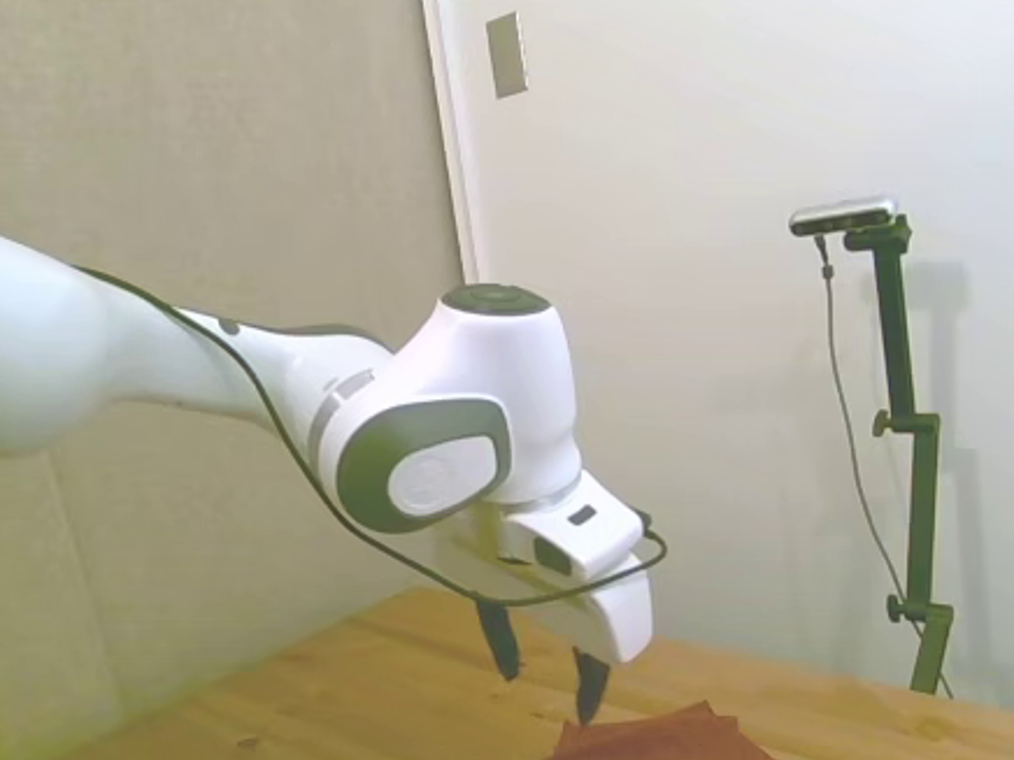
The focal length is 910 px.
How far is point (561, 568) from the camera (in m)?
0.604
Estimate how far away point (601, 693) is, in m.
0.716
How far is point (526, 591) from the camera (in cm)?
67.5
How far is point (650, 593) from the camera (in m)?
0.632
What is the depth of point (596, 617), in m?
0.628
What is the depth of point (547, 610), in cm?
66.6
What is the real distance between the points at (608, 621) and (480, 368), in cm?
19.2
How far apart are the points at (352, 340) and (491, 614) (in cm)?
25.4
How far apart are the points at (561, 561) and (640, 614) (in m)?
0.073
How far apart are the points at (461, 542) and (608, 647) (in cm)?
15.2
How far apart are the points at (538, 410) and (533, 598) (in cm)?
16.4
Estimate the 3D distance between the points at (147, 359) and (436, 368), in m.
0.166
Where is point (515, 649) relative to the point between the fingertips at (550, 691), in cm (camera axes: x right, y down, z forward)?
-2.9, -3.3, 1.2
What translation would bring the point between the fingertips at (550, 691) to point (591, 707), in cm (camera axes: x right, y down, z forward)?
3.3, 0.4, -3.9
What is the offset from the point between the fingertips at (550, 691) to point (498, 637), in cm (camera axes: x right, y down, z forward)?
-4.2, -4.5, -0.4
